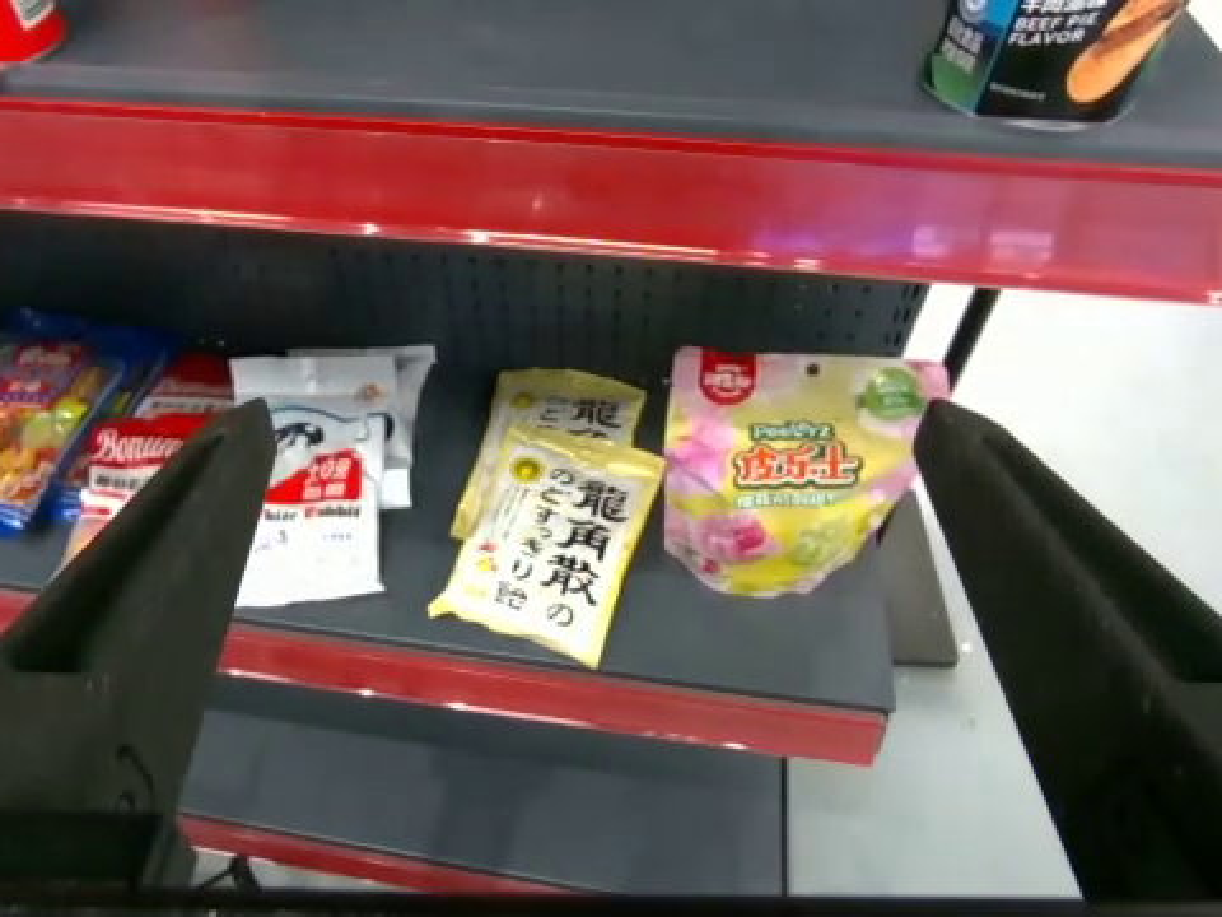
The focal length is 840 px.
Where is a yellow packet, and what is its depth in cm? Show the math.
Location: (543, 559)
Opposite edges: (483, 514), (628, 564)
Size in the image = √((628 − 483)² + (564 − 514)²) = 153 px
Physical size ≈ 11.7 cm
Depth = focal length × physical size ÷ size in the image = 840 × 11.7 ÷ 153 = 64.2 cm
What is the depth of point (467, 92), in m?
0.286
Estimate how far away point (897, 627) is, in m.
1.137
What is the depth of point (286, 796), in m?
0.945
